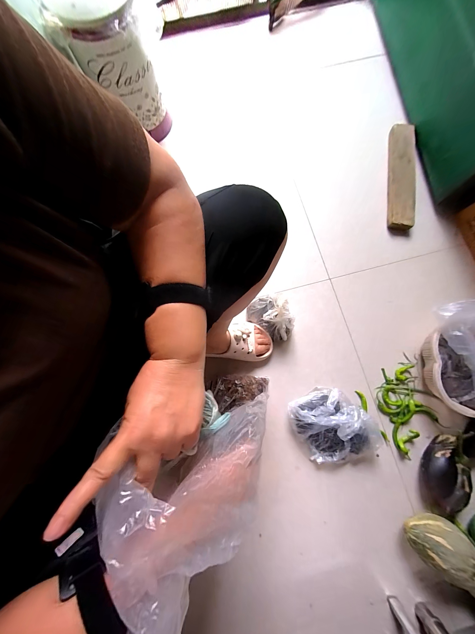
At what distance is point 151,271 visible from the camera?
0.740ft

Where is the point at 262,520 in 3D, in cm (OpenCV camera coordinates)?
(6.4, 51.4, 57.0)

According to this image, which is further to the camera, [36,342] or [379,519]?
[379,519]

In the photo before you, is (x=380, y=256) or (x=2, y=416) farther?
(x=380, y=256)

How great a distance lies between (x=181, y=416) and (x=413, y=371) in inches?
26.86

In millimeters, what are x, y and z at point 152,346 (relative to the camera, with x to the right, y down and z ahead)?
(-84, 29, 222)

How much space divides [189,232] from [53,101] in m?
0.123

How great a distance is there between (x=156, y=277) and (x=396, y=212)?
759 millimetres

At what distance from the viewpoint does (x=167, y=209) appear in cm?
22.3

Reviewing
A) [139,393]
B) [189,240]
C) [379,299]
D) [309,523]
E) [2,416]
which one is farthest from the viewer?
[379,299]

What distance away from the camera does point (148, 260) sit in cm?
22.5

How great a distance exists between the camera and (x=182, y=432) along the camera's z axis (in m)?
0.206

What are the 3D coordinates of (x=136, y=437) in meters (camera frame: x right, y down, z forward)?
(-0.085, 0.102, 0.191)

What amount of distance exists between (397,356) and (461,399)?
0.579 feet

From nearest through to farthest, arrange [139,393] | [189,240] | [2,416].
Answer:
1. [2,416]
2. [139,393]
3. [189,240]

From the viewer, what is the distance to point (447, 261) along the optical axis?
0.688m

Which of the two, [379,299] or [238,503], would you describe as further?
[379,299]

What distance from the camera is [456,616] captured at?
20.08 inches

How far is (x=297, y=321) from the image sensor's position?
2.195 ft

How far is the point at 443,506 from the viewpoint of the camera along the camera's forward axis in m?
0.574

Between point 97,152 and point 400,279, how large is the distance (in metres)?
0.792

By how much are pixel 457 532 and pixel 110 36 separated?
1.415 meters

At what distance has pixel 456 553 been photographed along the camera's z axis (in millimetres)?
477
